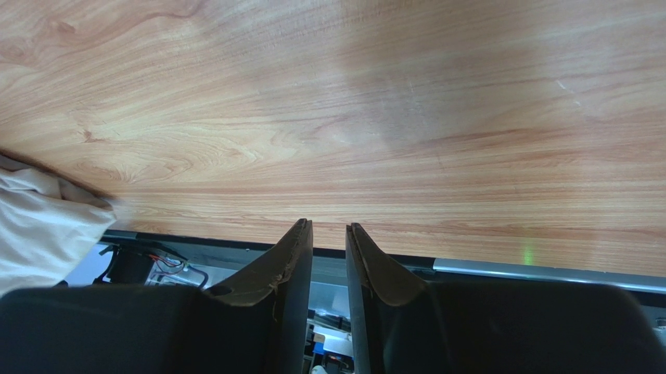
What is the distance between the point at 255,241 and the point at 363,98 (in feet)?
0.94

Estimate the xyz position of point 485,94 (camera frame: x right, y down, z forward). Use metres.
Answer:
(0.053, -0.031, 0.112)

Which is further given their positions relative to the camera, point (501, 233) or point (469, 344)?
point (501, 233)

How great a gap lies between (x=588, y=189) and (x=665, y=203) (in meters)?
0.03

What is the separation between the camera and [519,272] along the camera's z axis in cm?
26.8

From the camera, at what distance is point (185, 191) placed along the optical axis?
0.28 meters

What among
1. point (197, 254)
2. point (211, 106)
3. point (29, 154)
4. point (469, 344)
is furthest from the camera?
point (197, 254)

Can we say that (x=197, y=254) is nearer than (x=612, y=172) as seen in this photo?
No

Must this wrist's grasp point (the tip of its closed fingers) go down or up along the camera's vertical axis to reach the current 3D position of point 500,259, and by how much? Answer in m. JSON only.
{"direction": "down", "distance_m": 0.039}

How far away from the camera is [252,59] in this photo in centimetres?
12.3

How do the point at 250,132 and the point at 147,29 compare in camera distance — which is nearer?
the point at 147,29

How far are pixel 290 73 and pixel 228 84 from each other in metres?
0.03

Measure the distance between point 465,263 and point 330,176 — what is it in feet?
0.59

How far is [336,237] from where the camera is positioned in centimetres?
29.7

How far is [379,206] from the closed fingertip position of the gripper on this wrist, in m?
0.07

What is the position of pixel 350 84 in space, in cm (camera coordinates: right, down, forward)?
(0.8, -3.7, 12.3)

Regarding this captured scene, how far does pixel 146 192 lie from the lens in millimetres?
309

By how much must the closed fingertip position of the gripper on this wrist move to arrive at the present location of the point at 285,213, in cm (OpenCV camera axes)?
(-3.4, 0.5, 12.0)

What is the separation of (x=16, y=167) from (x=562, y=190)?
17.23 inches

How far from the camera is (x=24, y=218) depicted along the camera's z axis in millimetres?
344

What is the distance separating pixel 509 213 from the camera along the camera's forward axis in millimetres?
183

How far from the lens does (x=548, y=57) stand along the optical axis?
0.311 feet

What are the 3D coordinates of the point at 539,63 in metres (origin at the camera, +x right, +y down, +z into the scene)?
(0.061, -0.036, 0.097)

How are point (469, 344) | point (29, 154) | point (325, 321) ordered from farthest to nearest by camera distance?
point (325, 321) > point (29, 154) > point (469, 344)

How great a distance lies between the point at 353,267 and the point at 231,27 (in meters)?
0.09

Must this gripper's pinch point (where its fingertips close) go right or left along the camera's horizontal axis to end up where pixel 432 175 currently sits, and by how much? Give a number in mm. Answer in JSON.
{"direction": "right", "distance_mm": 52}

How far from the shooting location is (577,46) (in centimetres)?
9.0
